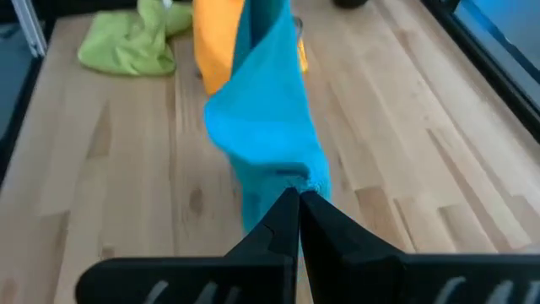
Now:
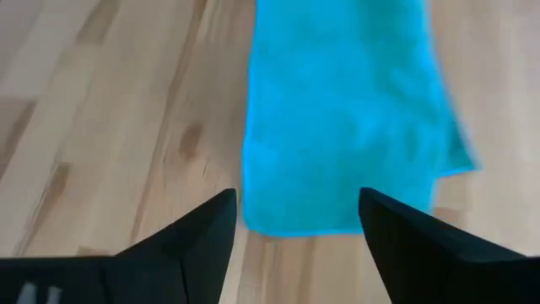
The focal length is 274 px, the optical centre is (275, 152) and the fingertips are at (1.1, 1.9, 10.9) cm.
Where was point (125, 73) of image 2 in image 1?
[132, 172]
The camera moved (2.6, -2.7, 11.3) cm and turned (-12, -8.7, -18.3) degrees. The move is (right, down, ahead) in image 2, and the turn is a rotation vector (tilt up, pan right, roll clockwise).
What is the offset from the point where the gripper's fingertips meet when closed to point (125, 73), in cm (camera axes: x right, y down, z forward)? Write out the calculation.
In image 1: (132, 172)
Lens distortion: small
Without the rotation = (132, 172) rotated by (12, 8.7, 18.3) degrees = (188, 78)
Parallax in x = 188 - 125 = 63 px
Pixels from centre = 188 - 275 = -87 px
Depth = (focal length * move right - pixels from centre * move ahead) / parallax = (274 * 2.6 - (-87) * 11.3) / 63 = (712.4 - (-983.1)) / 63 = 1695.5 / 63 = 26.9 cm
Right of the camera = (x - centre x) * depth / focal length = (125 - 275) * 26.9 / 274 = -14.7 cm
Down from the camera = (y - centre y) * depth / focal length = (73 - 152) * 26.9 / 274 = -7.8 cm
Offset = (right, down, depth) - fingertips = (-14.7, -7.8, 26.9) - (1.1, 1.9, 10.9) = (-15.8, -9.7, 16.0) cm
Between the fingers? no
